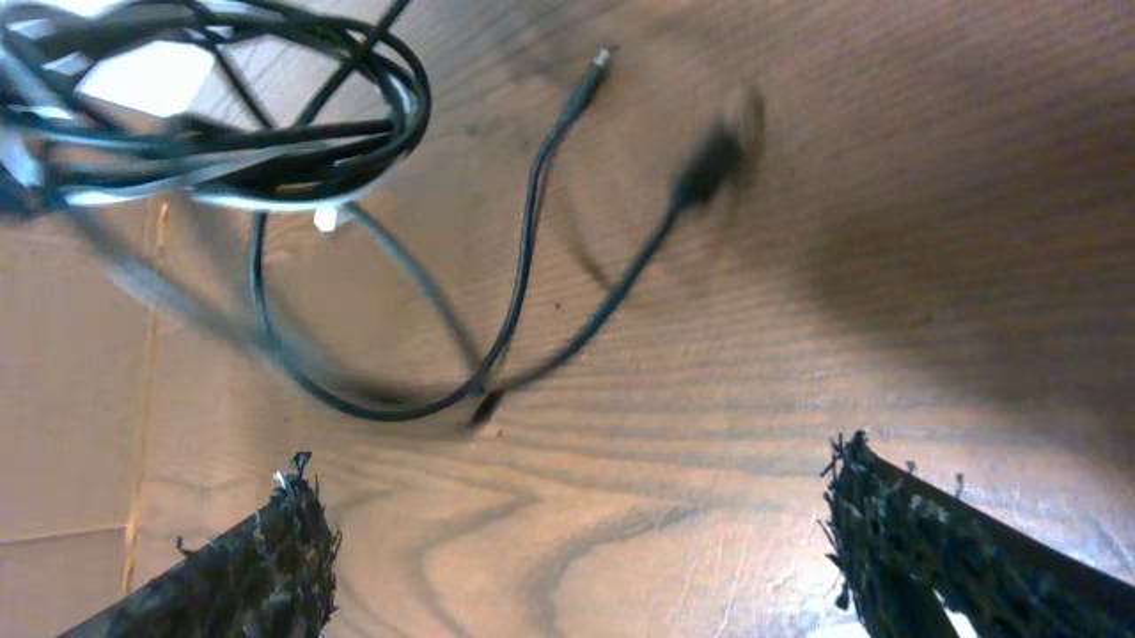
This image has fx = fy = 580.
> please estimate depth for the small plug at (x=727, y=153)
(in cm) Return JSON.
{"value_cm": 19.6}
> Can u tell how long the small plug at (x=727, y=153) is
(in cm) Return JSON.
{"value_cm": 4.1}
